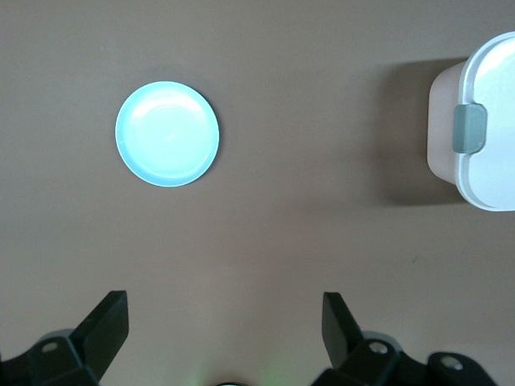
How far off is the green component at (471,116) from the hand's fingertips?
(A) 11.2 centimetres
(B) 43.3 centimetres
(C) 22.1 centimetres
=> (B) 43.3 centimetres
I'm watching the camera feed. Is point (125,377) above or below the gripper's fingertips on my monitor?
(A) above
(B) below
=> (B) below
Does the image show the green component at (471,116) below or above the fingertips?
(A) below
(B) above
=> (B) above
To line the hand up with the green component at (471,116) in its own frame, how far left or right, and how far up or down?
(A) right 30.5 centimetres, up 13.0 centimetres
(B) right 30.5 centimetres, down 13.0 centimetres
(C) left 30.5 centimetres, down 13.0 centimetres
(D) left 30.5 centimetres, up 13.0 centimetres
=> (A) right 30.5 centimetres, up 13.0 centimetres
